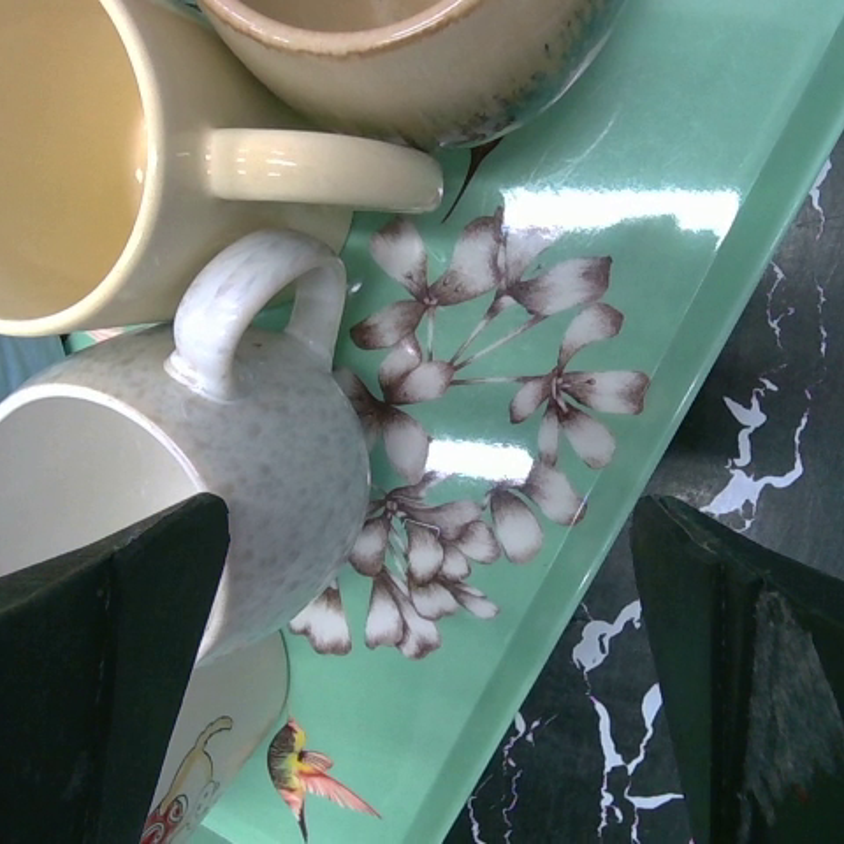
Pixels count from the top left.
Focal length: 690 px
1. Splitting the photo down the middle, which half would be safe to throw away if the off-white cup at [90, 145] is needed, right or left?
right
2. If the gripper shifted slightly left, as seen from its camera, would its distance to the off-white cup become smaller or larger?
smaller
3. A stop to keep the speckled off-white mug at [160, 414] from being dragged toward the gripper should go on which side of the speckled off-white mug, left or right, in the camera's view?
right
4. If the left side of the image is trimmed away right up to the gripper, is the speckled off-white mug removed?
yes
